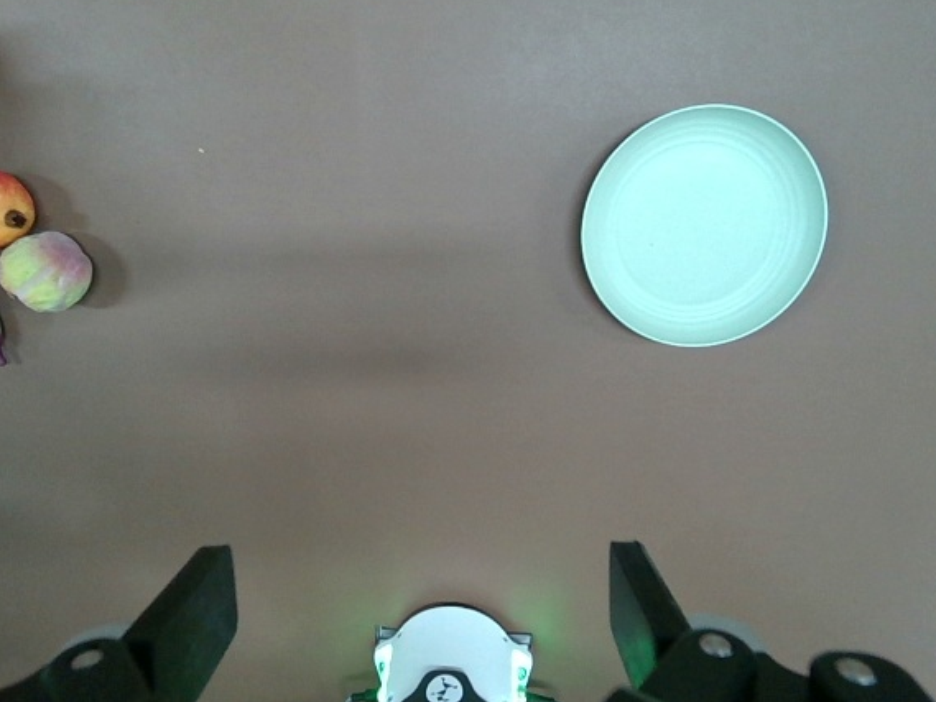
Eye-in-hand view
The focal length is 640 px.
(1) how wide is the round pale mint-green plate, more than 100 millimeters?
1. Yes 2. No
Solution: 1. Yes
